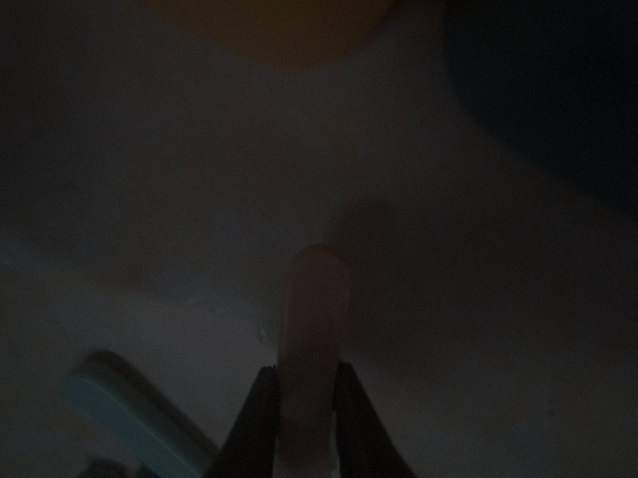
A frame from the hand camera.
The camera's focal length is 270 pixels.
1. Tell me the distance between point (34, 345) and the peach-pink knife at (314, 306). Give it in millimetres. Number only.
140
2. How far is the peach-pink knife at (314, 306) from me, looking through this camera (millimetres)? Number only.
89
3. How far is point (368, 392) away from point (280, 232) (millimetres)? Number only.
80
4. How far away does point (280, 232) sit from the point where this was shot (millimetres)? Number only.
116
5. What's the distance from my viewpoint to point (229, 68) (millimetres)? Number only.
107
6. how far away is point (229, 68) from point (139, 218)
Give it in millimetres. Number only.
71
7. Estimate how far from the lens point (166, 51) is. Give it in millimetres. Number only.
105
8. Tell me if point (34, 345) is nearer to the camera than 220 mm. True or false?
True
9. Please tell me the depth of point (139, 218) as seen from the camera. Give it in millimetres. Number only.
113
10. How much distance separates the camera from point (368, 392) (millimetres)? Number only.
126
